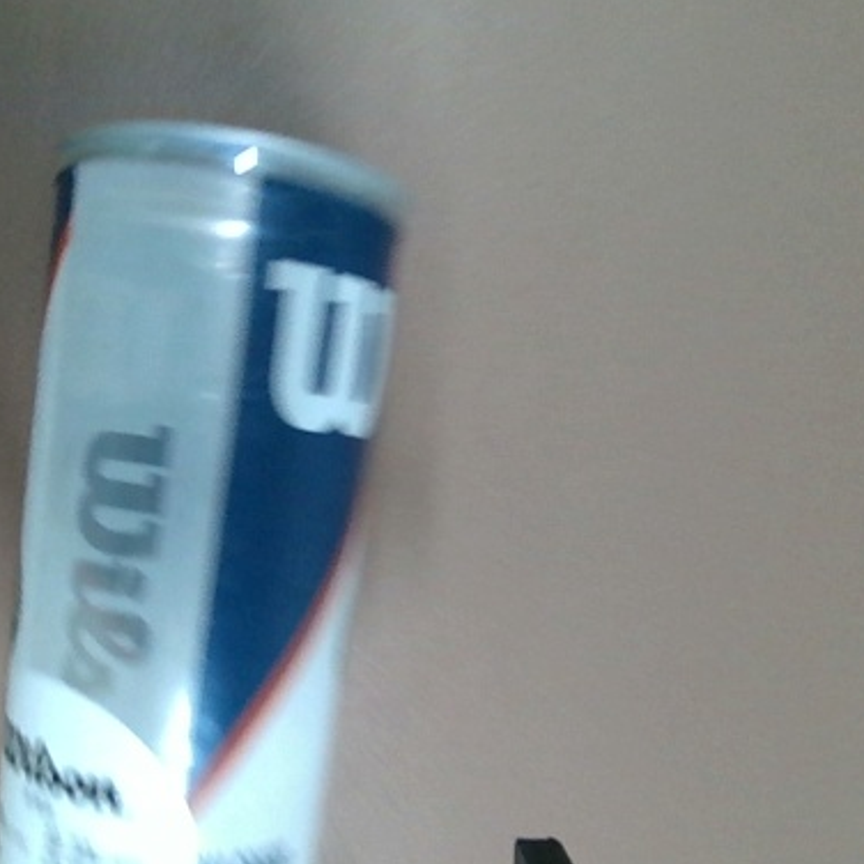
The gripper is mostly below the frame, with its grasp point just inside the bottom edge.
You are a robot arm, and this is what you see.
- Up/down (gripper camera) from the gripper's centerline to the can: up
- distance from camera to the can (m): 0.156
